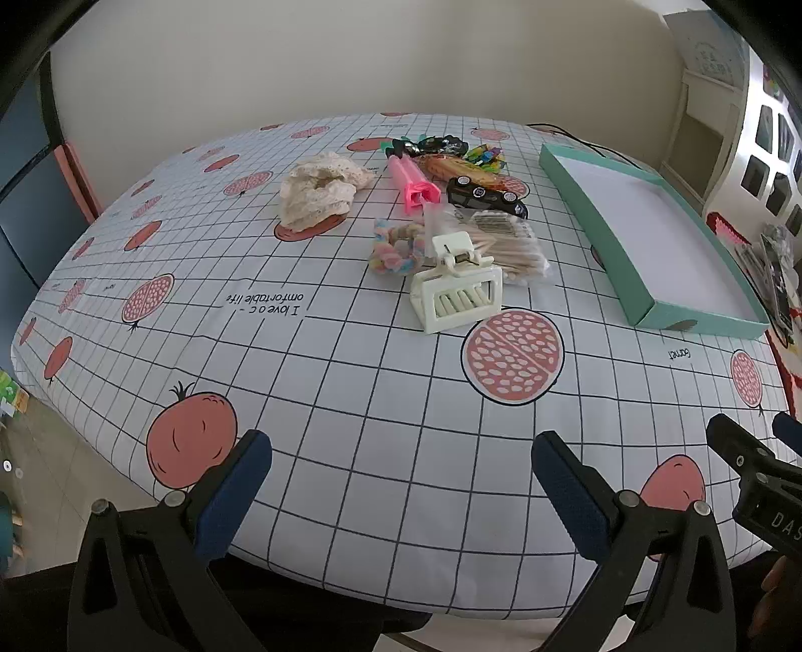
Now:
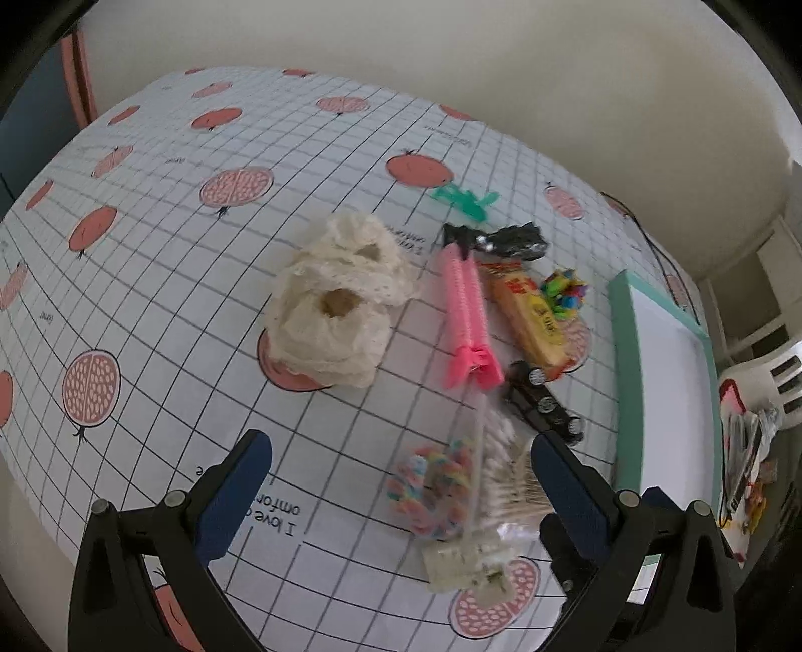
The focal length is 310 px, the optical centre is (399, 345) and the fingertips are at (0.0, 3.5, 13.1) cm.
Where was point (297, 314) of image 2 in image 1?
[295, 196]
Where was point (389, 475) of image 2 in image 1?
[371, 260]
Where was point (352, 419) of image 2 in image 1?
[340, 241]
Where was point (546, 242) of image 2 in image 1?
[463, 142]
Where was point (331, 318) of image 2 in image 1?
[315, 189]
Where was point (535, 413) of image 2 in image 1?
[472, 200]
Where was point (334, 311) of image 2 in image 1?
[316, 186]
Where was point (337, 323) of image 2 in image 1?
[318, 189]
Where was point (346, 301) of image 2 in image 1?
[323, 181]
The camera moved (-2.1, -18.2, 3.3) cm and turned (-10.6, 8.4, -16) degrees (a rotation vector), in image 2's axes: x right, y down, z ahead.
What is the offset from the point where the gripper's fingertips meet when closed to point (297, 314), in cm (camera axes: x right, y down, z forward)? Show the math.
In image 1: (295, 196)
Lens distortion: too large to triangulate
Depth by eye: about 16.8 cm
Right of the camera: about -5.8 cm
Down from the camera: about -1.8 cm
From the fingertips = (right, down, depth) - fingertips = (-5.8, -1.8, 16.8) - (0.0, 3.5, 13.1) = (-5.8, -5.3, 3.7) cm
Would the fingertips close on that exact spot? no
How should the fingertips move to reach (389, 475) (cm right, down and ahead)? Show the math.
In image 1: (371, 260)
Lens distortion: small
With the camera's turn undone = (371, 260) rotated by (10.6, -8.4, 16) degrees = (357, 181)
Disparity in y = 181 - 475 = -294 px
Pixels from centre = 181 - 345 = -164 px
Depth = (focal length * move down - pixels from centre * move ahead) / disparity = (310 * (-18.2) - (-164) * 3.3) / (-294) = (-5642 - (-541.2)) / (-294) = -5100.8 / (-294) = 17.3 cm
Right of the camera: about -0.6 cm
Down from the camera: about 7.7 cm
From the fingertips = (right, down, depth) - fingertips = (-0.6, 7.7, 17.3) - (0.0, 3.5, 13.1) = (-0.6, 4.2, 4.2) cm
Would the fingertips close on that exact spot? no
